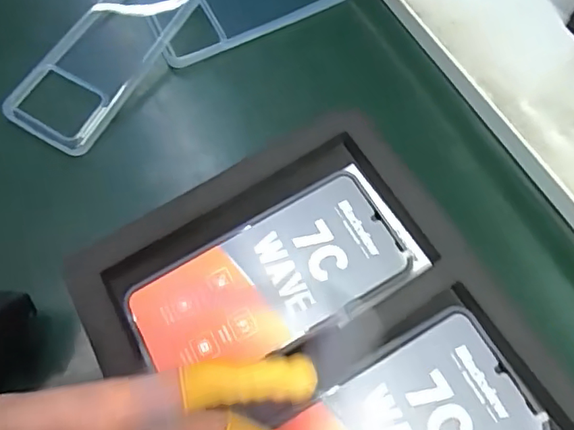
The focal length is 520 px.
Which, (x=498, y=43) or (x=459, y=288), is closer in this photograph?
(x=459, y=288)

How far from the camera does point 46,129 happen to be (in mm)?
374

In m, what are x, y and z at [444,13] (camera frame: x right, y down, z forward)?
(0.124, -0.159, 0.394)

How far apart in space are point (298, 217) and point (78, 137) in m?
0.170

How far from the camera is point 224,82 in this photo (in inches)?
15.69

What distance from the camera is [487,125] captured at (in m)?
0.371

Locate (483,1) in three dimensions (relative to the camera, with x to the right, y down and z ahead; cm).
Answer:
(15.5, -16.9, 39.6)

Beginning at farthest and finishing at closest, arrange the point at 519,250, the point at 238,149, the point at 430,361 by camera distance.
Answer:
the point at 238,149 → the point at 519,250 → the point at 430,361

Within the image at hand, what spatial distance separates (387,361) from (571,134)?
0.652 ft

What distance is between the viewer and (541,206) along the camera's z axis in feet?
1.159

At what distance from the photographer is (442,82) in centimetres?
38.3

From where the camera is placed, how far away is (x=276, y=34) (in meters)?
0.413

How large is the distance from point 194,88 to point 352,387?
0.784 feet

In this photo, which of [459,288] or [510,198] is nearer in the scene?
[459,288]

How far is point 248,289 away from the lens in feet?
1.070

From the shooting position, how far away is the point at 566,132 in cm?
35.9

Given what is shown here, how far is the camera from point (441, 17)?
394 millimetres

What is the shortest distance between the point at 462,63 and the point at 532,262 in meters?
0.149

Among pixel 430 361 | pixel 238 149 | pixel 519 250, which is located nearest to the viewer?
pixel 430 361

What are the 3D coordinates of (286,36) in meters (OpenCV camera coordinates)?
(0.000, -0.149, 0.414)

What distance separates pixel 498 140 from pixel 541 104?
0.135 feet

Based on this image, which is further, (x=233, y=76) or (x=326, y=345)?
(x=233, y=76)

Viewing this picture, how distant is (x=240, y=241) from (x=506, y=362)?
16.5 centimetres
